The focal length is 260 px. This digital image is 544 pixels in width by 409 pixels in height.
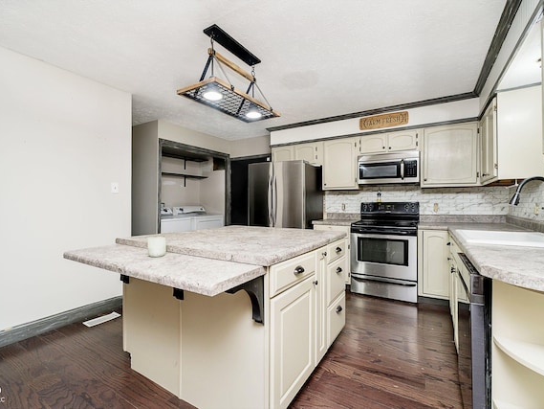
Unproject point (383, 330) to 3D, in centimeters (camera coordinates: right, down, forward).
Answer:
(100, 113, 236)

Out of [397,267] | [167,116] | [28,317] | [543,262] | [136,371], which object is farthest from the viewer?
[167,116]

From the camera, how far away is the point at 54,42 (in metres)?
2.09

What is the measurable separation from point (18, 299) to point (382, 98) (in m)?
4.15

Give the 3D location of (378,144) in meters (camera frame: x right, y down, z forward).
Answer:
(1.44, -0.82, 3.57)

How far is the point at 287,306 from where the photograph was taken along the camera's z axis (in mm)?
1377

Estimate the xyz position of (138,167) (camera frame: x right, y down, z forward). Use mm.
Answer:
(-2154, -599, 4231)

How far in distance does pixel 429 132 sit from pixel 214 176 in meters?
3.89

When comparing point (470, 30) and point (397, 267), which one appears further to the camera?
point (397, 267)

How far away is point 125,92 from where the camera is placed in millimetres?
3009

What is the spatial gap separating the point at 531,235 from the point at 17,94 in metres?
4.20

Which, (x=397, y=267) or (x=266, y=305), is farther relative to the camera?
(x=397, y=267)

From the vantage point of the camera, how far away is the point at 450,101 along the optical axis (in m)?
3.13

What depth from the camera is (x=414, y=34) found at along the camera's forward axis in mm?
1968

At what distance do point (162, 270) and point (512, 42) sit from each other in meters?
2.57

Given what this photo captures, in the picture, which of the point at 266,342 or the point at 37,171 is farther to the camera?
the point at 37,171

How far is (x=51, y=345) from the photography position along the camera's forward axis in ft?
7.01

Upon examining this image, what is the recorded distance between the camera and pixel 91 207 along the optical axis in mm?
2710

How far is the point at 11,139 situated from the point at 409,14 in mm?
3190

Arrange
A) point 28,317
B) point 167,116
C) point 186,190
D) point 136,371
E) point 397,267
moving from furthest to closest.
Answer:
point 186,190
point 167,116
point 397,267
point 28,317
point 136,371

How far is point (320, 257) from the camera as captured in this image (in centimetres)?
179

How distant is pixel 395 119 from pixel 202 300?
331 cm

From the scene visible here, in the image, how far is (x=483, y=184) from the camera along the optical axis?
2887 millimetres
